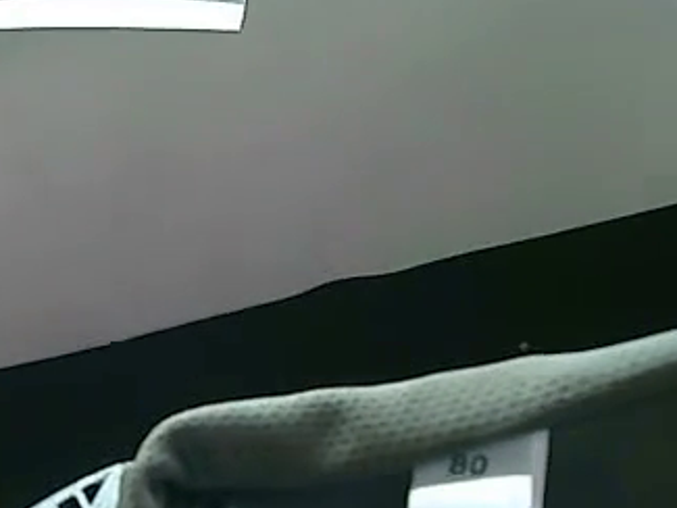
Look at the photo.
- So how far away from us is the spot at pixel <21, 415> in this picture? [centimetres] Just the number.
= 59.1
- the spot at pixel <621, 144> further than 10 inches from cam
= Yep
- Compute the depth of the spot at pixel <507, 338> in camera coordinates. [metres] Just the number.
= 0.525
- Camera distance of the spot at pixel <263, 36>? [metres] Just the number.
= 0.523
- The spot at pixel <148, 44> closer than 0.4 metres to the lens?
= Nope
